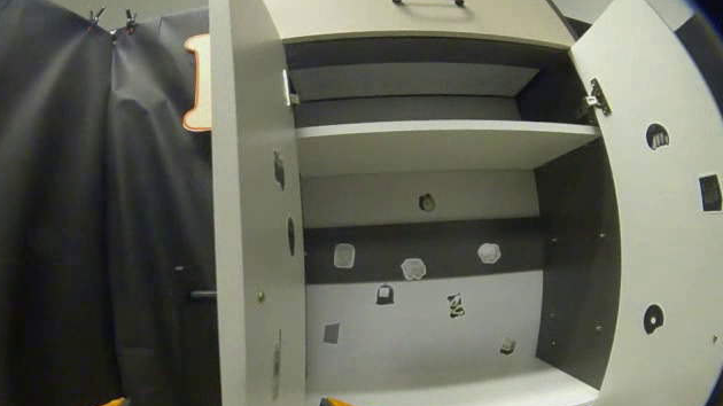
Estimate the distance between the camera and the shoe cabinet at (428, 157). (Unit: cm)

The distance from the camera to the shoe cabinet at (428, 157) comes out to 60.0 cm.

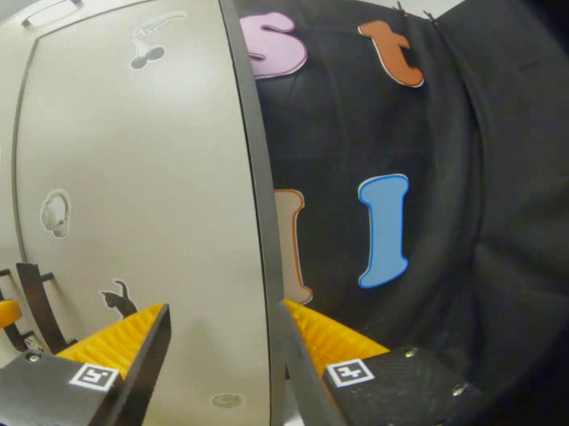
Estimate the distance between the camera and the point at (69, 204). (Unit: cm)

The distance from the camera to the point at (69, 204) comes out to 17.6 cm.

